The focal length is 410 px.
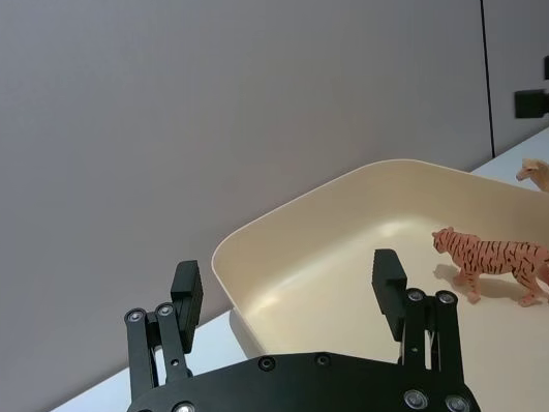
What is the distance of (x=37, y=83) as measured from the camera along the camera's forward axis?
296mm

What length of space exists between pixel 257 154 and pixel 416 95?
8.26 inches

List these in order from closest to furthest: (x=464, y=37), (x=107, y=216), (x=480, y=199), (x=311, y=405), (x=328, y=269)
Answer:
(x=311, y=405)
(x=107, y=216)
(x=480, y=199)
(x=328, y=269)
(x=464, y=37)

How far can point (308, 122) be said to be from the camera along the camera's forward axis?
16.31 inches

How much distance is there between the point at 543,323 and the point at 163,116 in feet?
1.14

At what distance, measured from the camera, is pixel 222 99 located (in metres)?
0.37

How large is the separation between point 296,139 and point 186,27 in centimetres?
14.9

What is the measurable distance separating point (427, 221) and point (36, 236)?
1.248 ft

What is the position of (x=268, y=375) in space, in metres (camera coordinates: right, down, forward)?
(-0.002, 0.049, 0.122)

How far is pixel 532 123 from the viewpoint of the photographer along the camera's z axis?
0.58 metres

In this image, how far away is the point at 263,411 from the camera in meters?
0.11

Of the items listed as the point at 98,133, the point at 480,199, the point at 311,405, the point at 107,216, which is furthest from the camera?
the point at 480,199

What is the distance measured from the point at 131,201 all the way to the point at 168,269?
76mm

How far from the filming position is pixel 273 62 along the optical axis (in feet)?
1.24

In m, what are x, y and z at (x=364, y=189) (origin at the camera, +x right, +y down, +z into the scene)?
(0.101, -0.018, 0.459)

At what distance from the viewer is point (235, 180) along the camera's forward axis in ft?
1.29

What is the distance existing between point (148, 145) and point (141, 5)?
0.11m

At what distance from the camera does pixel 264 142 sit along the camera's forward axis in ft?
1.30

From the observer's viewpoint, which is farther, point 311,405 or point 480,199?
point 480,199

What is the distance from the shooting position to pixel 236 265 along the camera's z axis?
0.40 meters

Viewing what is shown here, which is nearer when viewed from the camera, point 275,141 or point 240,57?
point 240,57

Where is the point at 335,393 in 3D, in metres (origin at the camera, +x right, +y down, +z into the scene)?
(0.017, 0.052, 0.115)

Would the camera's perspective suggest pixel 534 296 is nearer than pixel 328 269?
Yes
